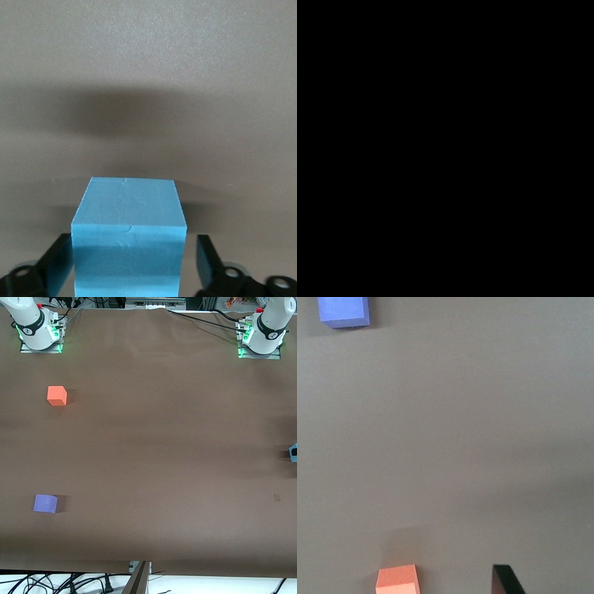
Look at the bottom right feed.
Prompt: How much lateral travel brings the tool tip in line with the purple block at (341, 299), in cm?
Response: 8.1 cm to the left

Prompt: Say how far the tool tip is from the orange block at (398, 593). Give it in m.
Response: 0.417 m

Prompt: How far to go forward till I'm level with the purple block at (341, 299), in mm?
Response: 335 mm

